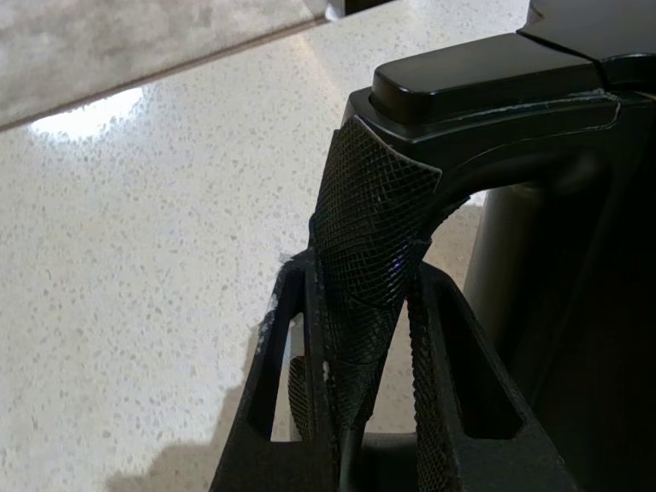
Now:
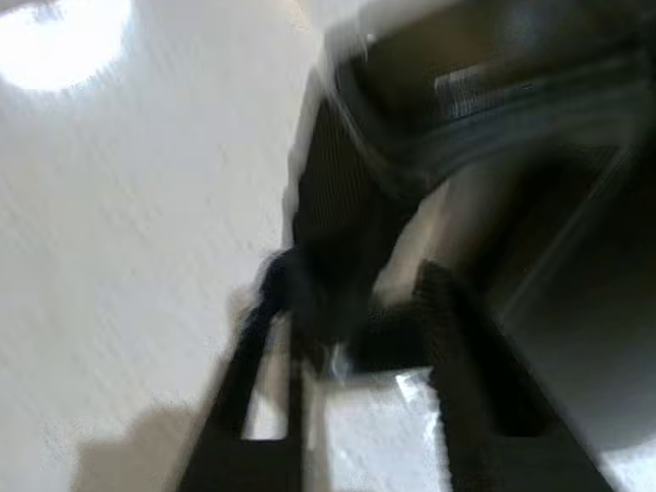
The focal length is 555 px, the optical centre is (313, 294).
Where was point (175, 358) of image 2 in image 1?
[194, 401]
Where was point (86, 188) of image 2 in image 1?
[116, 240]
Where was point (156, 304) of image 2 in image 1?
[178, 349]
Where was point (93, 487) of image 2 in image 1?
out of view
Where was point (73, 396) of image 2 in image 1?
[100, 434]
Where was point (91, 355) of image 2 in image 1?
[118, 396]
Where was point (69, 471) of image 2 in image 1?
out of view
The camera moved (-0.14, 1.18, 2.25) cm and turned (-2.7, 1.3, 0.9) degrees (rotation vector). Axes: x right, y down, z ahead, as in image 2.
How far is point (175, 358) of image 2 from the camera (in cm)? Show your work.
In image 1: (194, 401)
Lens distortion: small
Without the rotation = (194, 401) rotated by (2.7, -1.3, -0.9) degrees = (183, 377)
Shift in y = 377 - 358 = 19 px
Pixels from centre = 377 - 294 = 83 px
Depth = (focal length · move down - pixels from centre · move ahead) / shift = (555 · 1.18 - 83 · 2.25) / 19 = (654.9 - 186.75) / 19 = 468.15 / 19 = 24.6 cm
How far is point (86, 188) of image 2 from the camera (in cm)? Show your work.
In image 1: (116, 240)
Lens distortion: small
Without the rotation = (116, 240) rotated by (2.7, -1.3, -0.9) degrees = (99, 216)
Shift in y = 216 - 188 = 28 px
Pixels from centre = 216 - 294 = -78 px
Depth = (focal length · move down - pixels from centre · move ahead) / shift = (555 · 1.18 - (-78) · 2.25) / 28 = (654.9 - (-175.5)) / 28 = 830.4 / 28 = 29.7 cm
